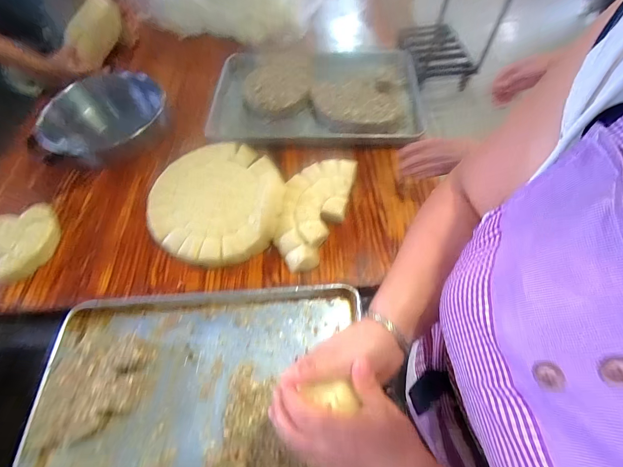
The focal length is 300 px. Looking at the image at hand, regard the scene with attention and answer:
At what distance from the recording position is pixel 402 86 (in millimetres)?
943

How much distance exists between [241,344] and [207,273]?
174 millimetres

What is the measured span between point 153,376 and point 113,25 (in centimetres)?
124.6

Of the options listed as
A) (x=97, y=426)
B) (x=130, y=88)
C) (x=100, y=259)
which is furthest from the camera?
(x=130, y=88)

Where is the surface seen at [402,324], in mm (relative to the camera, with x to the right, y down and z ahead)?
(99, 98, 315)

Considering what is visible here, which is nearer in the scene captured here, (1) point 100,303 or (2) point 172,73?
(1) point 100,303

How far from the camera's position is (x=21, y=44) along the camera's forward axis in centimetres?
90.5

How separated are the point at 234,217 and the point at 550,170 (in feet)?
1.985

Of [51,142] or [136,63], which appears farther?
[136,63]

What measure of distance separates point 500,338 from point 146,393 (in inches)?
25.14

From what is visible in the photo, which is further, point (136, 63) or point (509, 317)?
point (136, 63)

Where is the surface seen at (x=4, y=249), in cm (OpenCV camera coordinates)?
(-68.6, 3.6, 69.4)

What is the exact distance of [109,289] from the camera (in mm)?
648

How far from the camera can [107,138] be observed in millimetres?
968

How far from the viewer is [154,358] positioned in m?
0.615

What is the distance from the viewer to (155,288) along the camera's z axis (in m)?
0.652

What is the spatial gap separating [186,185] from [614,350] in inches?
30.41

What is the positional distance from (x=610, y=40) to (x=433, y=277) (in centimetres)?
22.4

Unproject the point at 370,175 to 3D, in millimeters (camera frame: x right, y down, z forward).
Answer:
(157, -153, 779)

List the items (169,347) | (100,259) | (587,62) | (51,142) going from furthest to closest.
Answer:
1. (51,142)
2. (100,259)
3. (169,347)
4. (587,62)

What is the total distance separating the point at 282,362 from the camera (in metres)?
0.608

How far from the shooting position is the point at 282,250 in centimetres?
66.6

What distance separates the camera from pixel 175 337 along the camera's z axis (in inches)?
24.89
